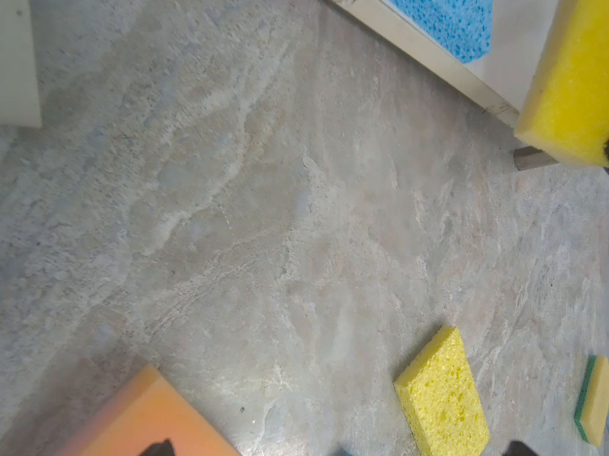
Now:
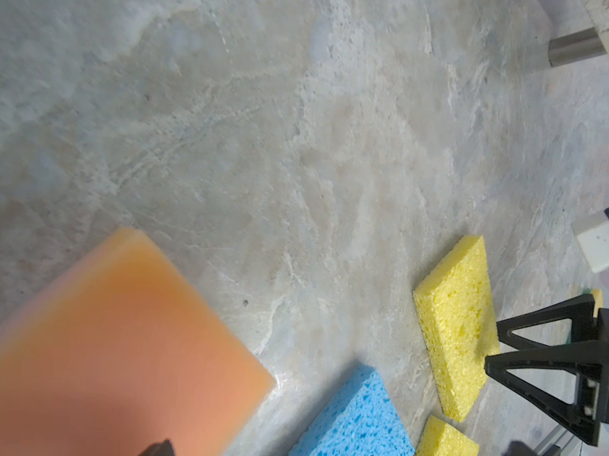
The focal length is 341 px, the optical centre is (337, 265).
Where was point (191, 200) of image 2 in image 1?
[202, 337]
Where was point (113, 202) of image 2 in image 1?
[146, 348]
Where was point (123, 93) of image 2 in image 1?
[157, 273]
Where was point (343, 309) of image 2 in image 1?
[327, 405]
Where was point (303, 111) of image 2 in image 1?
[288, 255]
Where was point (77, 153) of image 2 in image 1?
[125, 319]
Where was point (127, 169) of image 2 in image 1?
[157, 323]
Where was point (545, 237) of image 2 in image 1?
[534, 313]
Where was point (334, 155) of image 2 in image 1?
[315, 282]
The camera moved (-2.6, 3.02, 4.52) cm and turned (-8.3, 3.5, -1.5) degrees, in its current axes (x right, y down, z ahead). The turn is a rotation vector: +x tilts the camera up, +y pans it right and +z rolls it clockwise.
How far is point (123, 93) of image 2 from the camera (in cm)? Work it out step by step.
In image 1: (157, 273)
Lens distortion: small, but non-square pixels can throw off triangulation
Depth by eye ≈ 11.1 cm
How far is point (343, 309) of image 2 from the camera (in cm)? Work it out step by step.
In image 1: (327, 405)
Lens distortion: small, but non-square pixels can throw off triangulation
Depth by eye ≈ 19.1 cm
